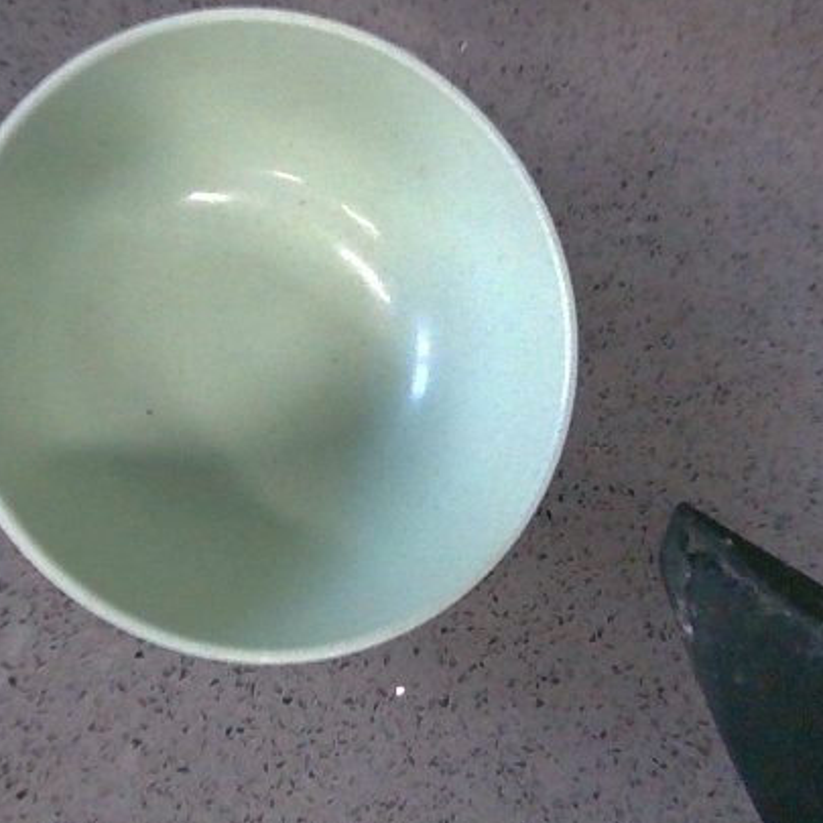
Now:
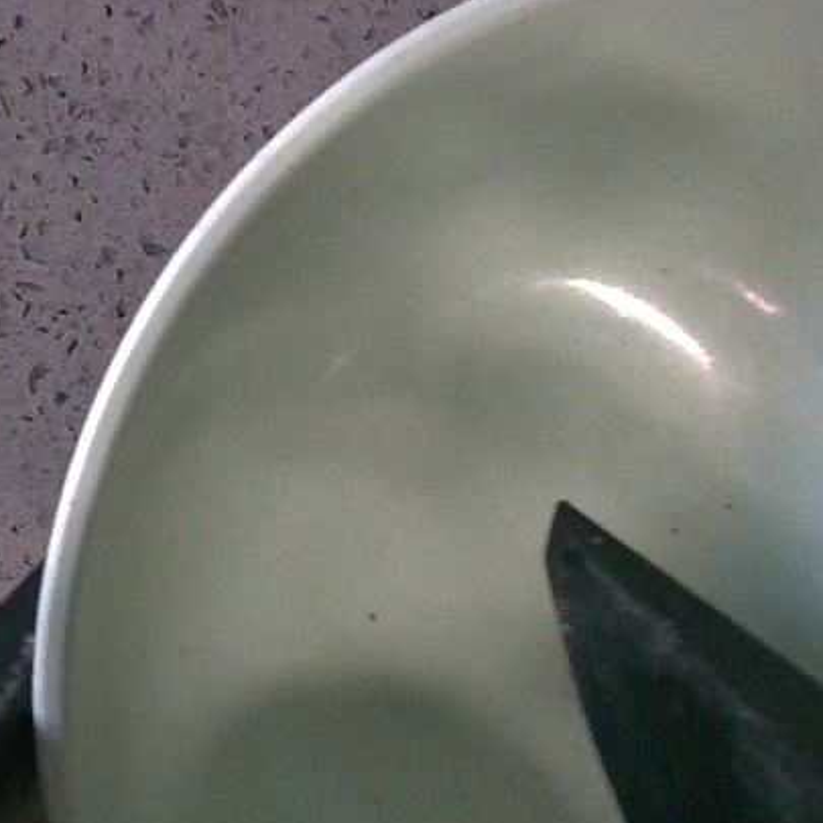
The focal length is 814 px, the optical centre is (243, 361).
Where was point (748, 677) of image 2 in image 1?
on the gripper
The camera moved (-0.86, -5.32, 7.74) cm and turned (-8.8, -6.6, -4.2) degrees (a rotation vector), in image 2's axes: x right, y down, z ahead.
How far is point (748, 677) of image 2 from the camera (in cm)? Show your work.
Match in image 1: it moves with the camera, so can't triangulate
Depth by eye: about 7.1 cm
